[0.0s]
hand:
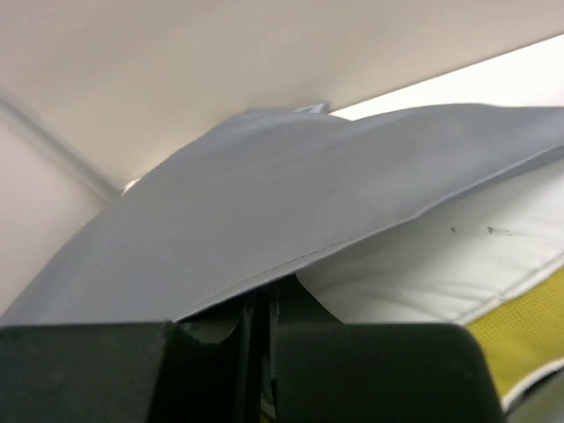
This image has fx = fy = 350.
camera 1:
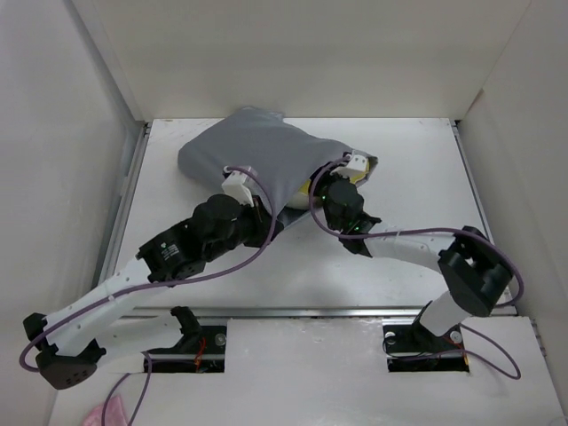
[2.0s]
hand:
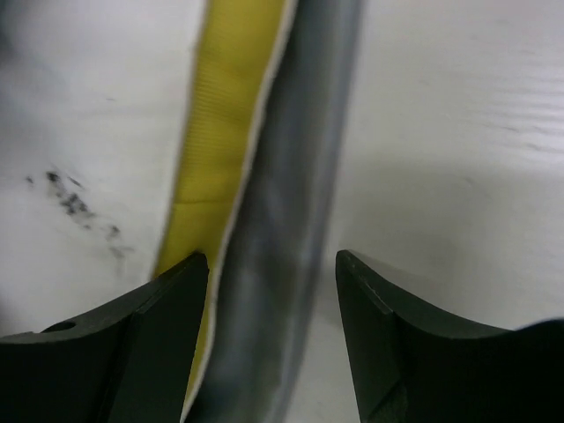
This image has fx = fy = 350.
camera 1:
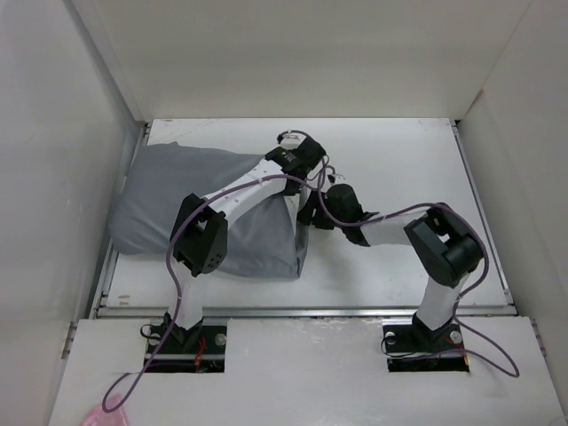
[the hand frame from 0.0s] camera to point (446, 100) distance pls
About 44.6 cm.
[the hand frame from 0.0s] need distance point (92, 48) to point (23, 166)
About 31.9 cm, straight-line.
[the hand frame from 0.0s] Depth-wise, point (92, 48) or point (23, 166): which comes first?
Point (92, 48), by the look of it.
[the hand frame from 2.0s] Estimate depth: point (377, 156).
About 13.7 cm from the camera.
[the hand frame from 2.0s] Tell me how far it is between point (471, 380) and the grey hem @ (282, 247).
Somewhere around 12.0 cm.
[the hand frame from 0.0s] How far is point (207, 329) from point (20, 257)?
Straight line: 74.8 cm.
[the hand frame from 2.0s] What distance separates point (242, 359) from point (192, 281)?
I'd say 8.4 cm.
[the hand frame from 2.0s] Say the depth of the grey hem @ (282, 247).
Depth: 16.5 cm.
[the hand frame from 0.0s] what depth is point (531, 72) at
40.4 cm or so.
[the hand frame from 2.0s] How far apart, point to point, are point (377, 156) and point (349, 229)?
I'd say 3.2 cm.
